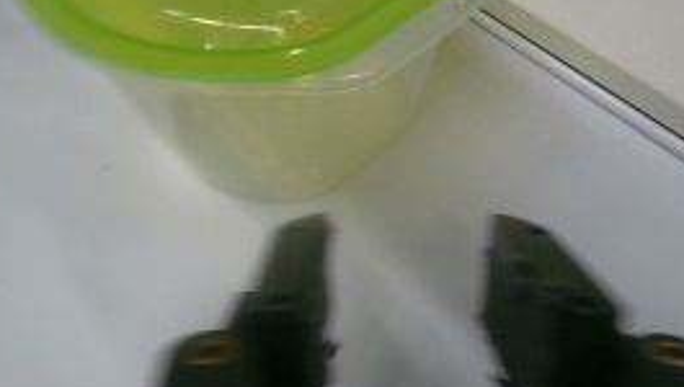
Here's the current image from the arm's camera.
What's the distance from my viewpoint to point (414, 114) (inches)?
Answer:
I'd estimate 6.9 inches.
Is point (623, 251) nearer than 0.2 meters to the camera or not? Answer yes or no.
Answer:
Yes
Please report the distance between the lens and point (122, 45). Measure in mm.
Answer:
Roughly 106 millimeters from the viewpoint.
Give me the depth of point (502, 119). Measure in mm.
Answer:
Roughly 172 millimeters.
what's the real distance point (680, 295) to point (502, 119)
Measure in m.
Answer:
I get 0.070 meters.
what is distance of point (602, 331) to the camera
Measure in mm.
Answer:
The depth is 72 millimeters.
